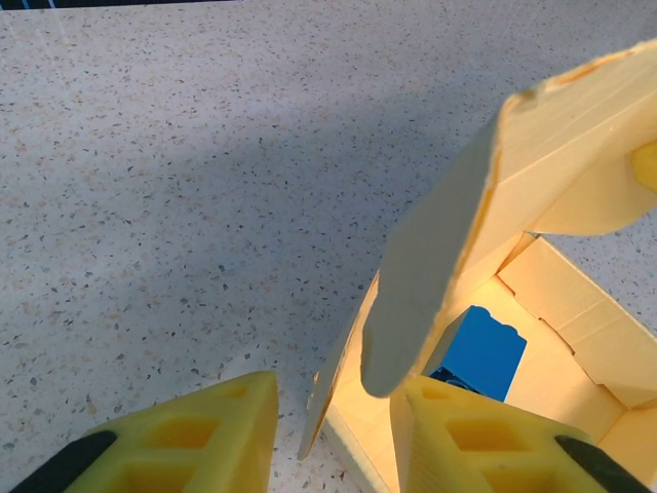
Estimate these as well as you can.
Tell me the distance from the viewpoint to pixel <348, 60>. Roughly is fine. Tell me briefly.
Seen from the camera, pixel <348, 60> lies at a depth of 35 centimetres.

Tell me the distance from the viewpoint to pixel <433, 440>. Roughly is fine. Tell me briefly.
Seen from the camera, pixel <433, 440> lies at a depth of 6 centimetres.

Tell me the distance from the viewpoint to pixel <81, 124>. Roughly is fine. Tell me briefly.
Seen from the camera, pixel <81, 124> lies at a depth of 26 centimetres.

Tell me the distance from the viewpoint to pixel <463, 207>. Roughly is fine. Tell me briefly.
Seen from the camera, pixel <463, 207> lies at a depth of 6 centimetres.

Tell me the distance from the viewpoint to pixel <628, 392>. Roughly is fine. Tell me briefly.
Seen from the camera, pixel <628, 392> lies at a depth of 21 centimetres.

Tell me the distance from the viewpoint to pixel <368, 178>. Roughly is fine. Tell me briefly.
Seen from the camera, pixel <368, 178> lies at a depth of 28 centimetres.

